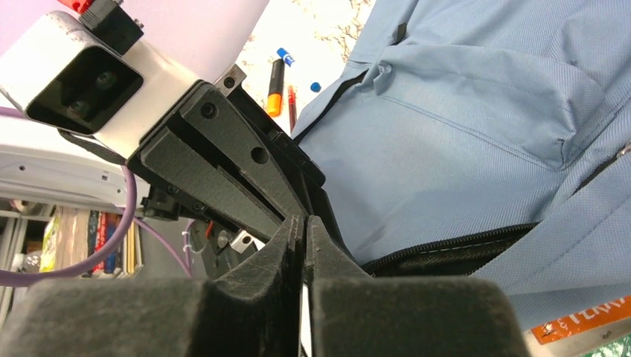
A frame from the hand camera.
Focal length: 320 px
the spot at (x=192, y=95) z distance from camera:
15.9 cm
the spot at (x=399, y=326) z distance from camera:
3.1 cm
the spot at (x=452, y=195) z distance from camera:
26.1 cm
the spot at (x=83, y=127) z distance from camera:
15.2 cm
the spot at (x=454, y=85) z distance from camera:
28.4 cm
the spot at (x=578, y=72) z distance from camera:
19.2 cm
